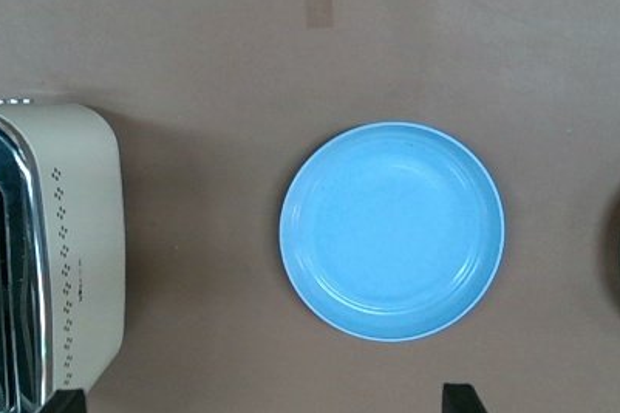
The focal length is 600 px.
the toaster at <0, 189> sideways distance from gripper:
left: 18 centimetres
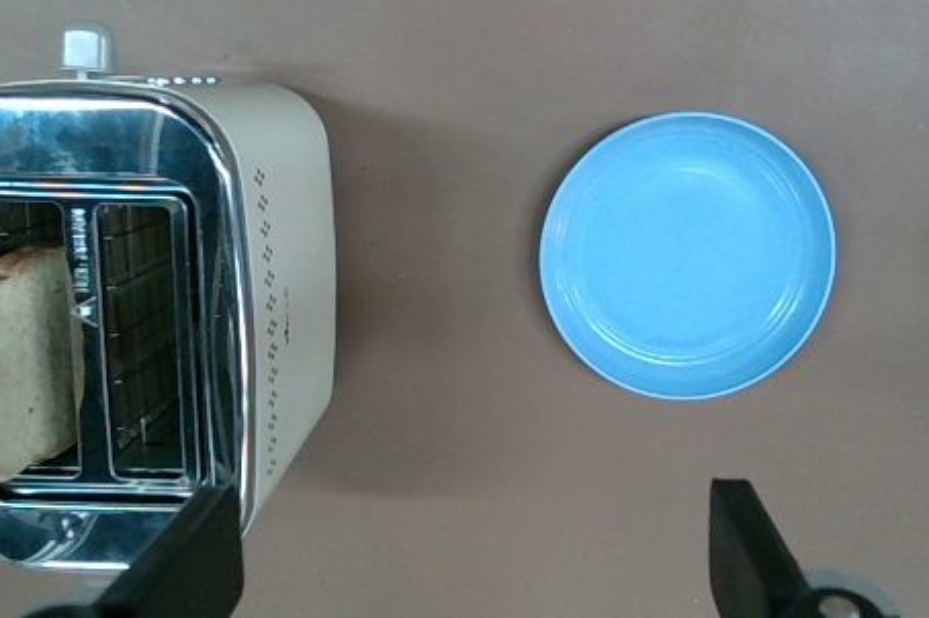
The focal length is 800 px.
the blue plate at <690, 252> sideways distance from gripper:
right: 12 centimetres
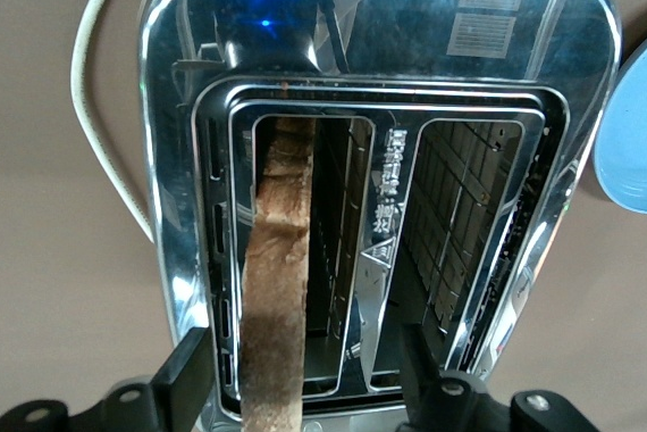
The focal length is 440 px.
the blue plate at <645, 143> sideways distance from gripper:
right: 28 centimetres
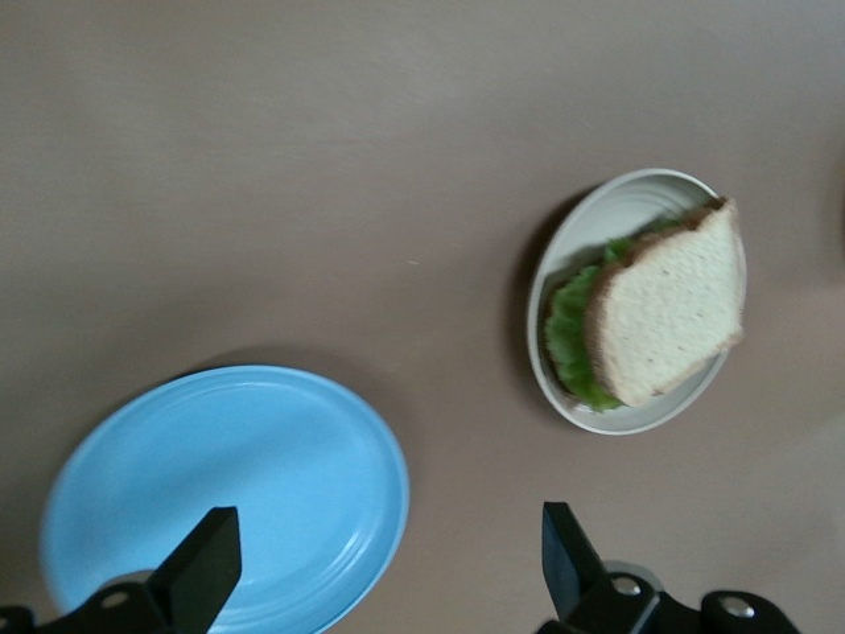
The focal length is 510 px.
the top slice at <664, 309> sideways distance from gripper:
right: 18 centimetres
